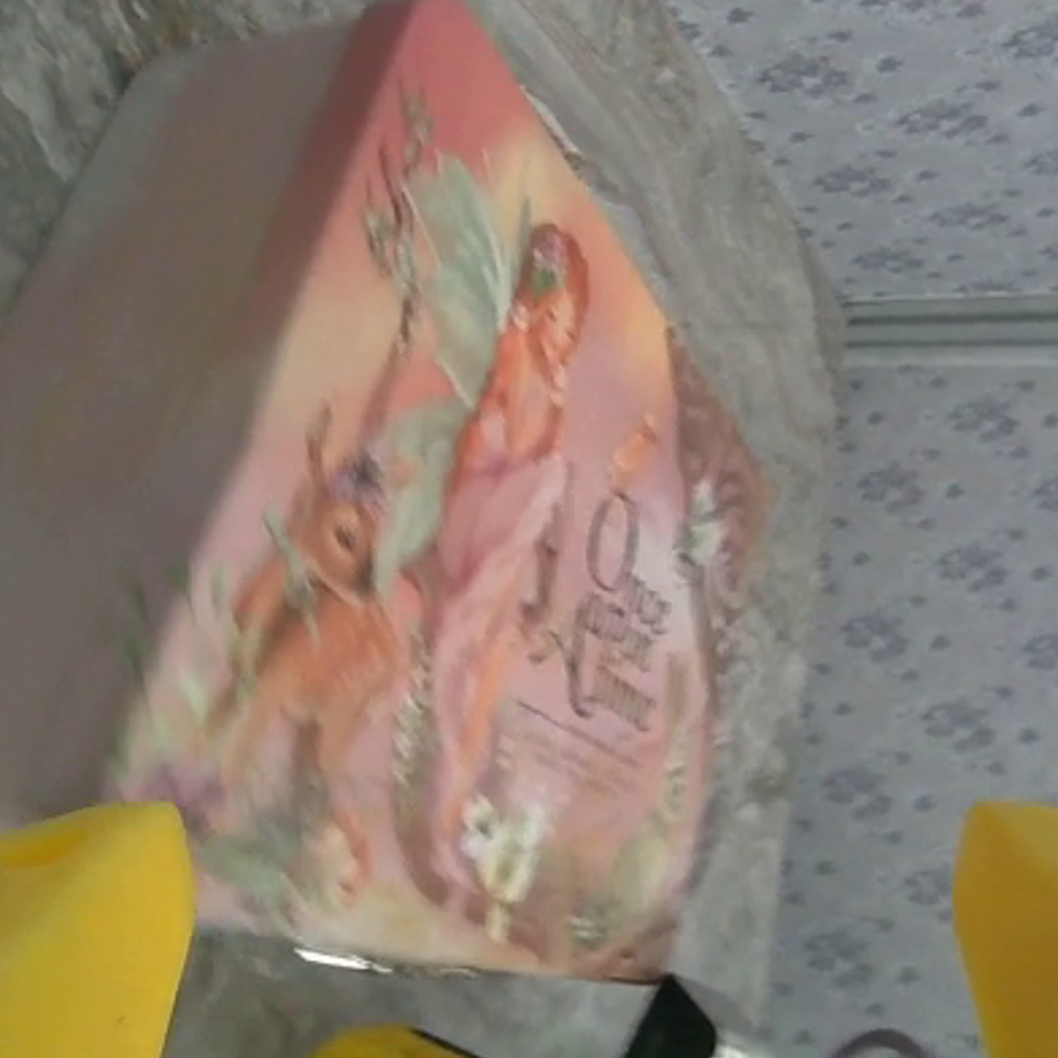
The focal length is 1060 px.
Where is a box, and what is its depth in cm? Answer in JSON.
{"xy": [336, 516], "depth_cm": 18.8}
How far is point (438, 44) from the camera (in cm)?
20.9
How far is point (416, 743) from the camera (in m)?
0.214
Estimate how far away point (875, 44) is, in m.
0.549
